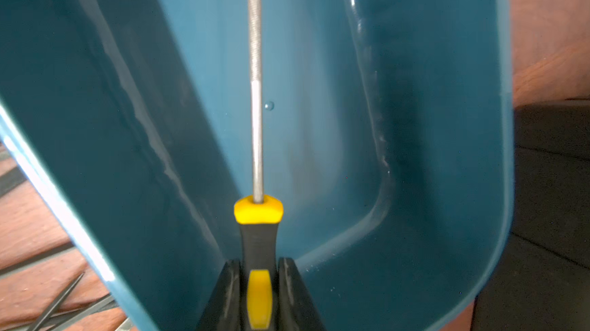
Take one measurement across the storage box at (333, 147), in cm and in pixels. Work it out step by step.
Physical size: about 17.3 cm
Edges: (6, 147), (513, 147)
Size in the image = 513 - 6 = 507 px
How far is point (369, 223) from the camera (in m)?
0.164
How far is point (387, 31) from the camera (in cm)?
12.1
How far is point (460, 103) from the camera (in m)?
0.103
